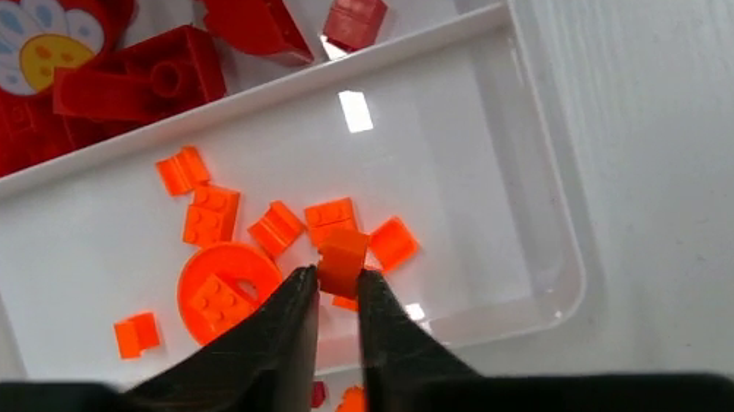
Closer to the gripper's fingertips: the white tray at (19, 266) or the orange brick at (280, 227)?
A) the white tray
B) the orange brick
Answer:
B
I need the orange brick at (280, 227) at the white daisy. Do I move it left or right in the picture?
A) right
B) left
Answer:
B
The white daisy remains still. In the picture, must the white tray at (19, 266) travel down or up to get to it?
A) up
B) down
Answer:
A
